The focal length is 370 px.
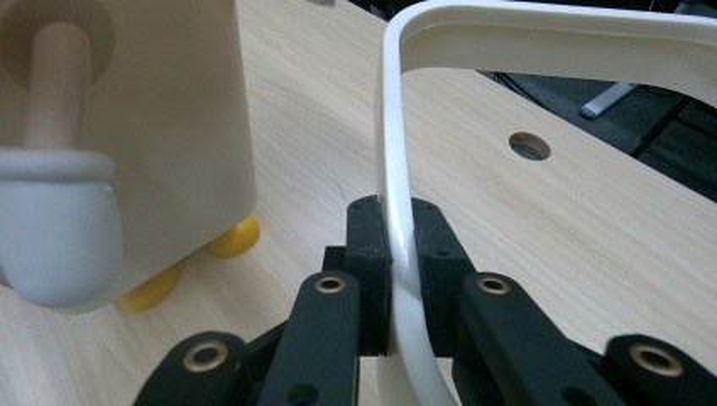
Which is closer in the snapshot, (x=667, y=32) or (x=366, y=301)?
(x=366, y=301)

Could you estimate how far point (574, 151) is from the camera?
44.1 cm

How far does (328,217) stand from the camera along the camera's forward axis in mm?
348

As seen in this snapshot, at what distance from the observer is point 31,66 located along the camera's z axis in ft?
0.357

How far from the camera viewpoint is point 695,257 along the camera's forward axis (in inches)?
13.94

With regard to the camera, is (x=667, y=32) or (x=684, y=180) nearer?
(x=667, y=32)

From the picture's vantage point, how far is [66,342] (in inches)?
10.26

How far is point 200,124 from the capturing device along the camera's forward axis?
0.177m

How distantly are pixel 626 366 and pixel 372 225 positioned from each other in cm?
5.4

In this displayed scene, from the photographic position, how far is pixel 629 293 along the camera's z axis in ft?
1.060

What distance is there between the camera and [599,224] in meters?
0.372

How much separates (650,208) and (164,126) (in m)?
0.463

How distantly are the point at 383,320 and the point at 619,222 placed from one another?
39.8 cm

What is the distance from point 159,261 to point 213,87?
0.112m

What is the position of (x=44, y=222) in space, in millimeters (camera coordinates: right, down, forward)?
(-83, 5, 97)

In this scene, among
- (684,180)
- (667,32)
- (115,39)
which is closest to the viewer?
(115,39)

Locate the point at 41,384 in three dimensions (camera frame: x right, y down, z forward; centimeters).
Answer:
(-21.0, 12.1, 24.3)
